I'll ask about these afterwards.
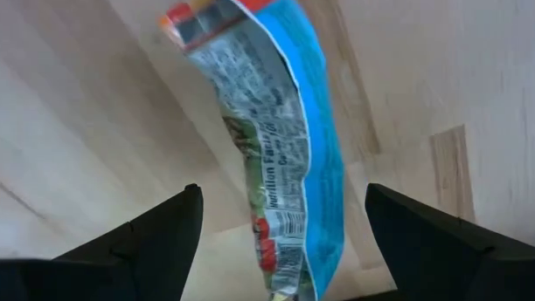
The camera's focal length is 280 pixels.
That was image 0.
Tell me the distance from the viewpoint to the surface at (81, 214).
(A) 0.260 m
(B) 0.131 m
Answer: B
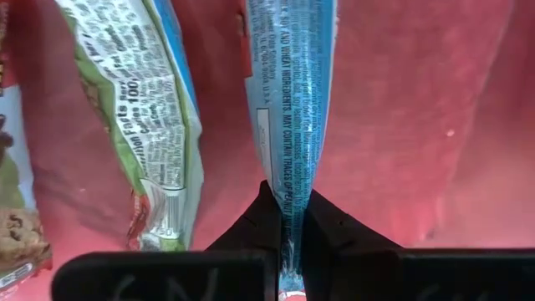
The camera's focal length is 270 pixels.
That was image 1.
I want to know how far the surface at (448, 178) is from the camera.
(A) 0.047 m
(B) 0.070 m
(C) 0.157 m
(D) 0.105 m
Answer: C
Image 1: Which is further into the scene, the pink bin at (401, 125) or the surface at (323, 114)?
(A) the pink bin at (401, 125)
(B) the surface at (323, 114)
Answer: A
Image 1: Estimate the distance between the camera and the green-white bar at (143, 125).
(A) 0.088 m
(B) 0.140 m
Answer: A
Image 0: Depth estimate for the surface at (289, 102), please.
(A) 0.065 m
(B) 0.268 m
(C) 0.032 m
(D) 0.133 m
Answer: A
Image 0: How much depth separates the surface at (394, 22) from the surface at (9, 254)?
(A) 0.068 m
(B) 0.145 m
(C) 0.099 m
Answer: A
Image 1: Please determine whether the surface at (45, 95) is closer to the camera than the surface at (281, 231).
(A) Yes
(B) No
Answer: B
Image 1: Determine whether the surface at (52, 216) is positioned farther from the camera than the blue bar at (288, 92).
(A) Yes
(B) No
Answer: A
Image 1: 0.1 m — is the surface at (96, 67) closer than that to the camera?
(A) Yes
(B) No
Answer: A
